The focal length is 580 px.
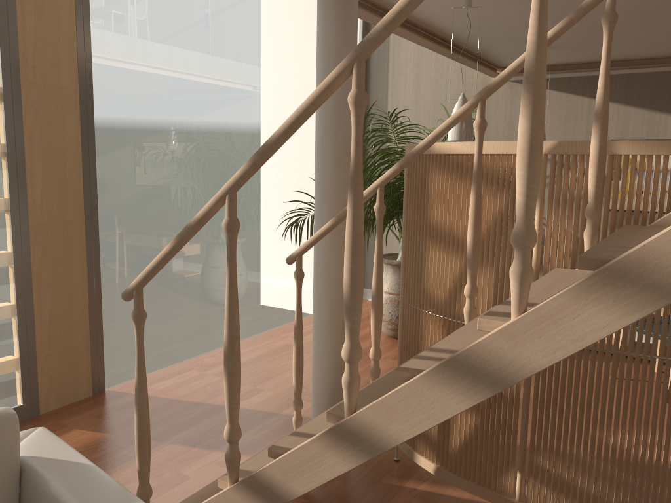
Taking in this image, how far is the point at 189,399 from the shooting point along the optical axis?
12.4ft

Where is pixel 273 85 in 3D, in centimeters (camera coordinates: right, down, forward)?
(-54, -146, 511)

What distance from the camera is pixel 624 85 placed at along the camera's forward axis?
5.09m

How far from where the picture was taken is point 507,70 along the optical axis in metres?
2.12

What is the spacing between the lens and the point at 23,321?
133 inches

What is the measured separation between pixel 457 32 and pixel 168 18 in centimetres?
203

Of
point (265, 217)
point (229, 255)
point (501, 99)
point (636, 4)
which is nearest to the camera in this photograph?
point (229, 255)

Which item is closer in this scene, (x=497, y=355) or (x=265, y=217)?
(x=497, y=355)

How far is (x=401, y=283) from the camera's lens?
291 cm

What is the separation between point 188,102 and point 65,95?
1.00 m

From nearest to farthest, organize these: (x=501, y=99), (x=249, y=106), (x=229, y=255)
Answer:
(x=229, y=255) → (x=249, y=106) → (x=501, y=99)

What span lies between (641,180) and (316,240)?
1329 mm

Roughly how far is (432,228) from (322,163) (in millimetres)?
650

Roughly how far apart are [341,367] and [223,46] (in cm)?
283

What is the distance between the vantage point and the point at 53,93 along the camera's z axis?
3.40 meters

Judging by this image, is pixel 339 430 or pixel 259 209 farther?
pixel 259 209

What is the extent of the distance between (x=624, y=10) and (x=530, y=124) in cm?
287

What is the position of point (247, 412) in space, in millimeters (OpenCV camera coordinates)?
(-547, 1002, 3607)

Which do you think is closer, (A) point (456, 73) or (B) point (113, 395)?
(B) point (113, 395)

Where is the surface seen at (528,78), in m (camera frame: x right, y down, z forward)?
(0.40, -0.35, 1.19)

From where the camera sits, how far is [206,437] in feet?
10.7

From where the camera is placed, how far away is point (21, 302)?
132 inches

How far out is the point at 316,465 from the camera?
159 centimetres
